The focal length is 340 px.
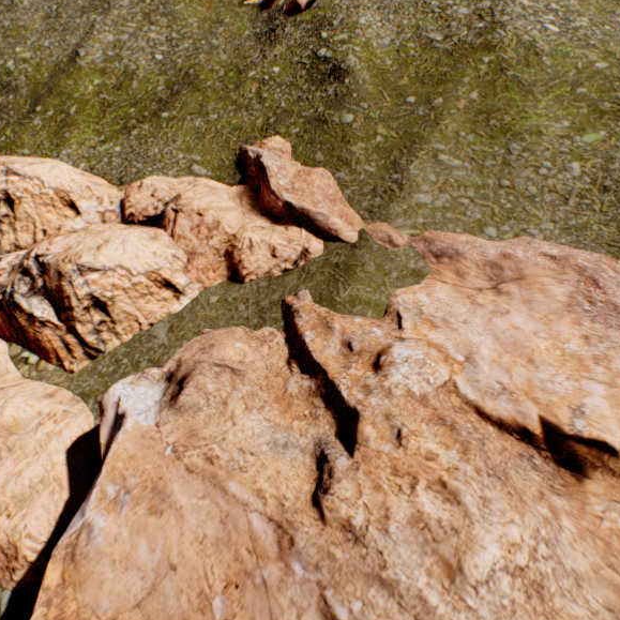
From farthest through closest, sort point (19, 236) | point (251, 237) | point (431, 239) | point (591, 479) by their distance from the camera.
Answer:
point (19, 236) → point (251, 237) → point (431, 239) → point (591, 479)

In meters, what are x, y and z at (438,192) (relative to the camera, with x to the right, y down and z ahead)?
(10.31, -9.46, 27.16)

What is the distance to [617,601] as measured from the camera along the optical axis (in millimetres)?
12146

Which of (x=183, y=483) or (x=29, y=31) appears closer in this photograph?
(x=183, y=483)

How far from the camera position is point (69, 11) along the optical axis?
55.7m

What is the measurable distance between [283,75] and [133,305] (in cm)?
3275

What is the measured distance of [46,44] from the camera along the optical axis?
2116 inches

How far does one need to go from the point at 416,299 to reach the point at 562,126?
21341mm

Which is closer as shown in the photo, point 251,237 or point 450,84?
point 251,237

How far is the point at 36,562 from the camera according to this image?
1933 cm

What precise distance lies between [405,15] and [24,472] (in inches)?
2244

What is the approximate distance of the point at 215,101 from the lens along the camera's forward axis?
41566 mm

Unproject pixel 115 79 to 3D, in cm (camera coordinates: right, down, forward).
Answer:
(-2728, -3228, 4783)

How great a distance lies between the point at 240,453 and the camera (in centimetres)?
1581

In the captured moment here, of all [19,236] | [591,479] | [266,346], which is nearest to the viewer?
[591,479]

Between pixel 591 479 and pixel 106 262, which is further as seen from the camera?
pixel 106 262

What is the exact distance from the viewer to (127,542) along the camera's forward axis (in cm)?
1440

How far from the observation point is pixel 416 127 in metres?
31.6

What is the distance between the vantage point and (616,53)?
33569 mm

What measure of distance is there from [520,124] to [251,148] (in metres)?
24.9

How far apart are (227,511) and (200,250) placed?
2011cm

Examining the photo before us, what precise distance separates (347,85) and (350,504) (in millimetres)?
39032

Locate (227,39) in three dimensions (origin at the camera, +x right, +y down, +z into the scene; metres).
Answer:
(-11.66, -38.40, 48.03)
